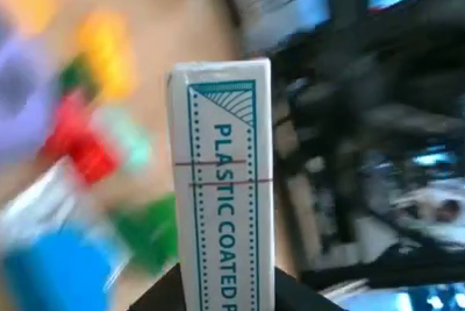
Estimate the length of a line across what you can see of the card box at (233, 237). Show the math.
Actual span: about 1.9 cm
Opposite edges: (179, 239), (273, 236)
Span in pixels = sqrt((273 - 179)^2 + (239 - 236)^2) = 94 px
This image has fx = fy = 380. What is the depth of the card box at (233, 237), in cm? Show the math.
Distance from the camera = focal length * actual span / span in pixels = 380 * 1.9 / 94 = 7.7 cm
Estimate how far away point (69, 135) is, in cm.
25.7
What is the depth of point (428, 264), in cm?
54.3
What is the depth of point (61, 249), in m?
0.205
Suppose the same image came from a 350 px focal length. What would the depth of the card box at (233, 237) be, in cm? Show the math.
Distance from the camera = focal length * actual span / span in pixels = 350 * 1.9 / 94 = 7.1 cm
